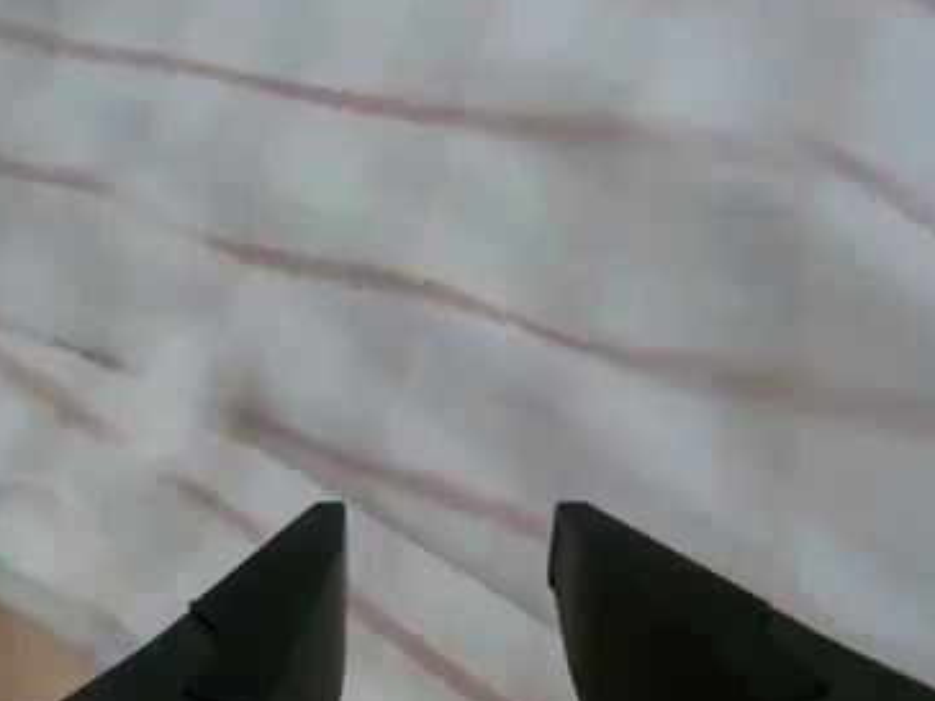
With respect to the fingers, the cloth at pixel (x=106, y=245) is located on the left.
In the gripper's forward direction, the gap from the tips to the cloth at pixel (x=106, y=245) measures 193 millimeters.
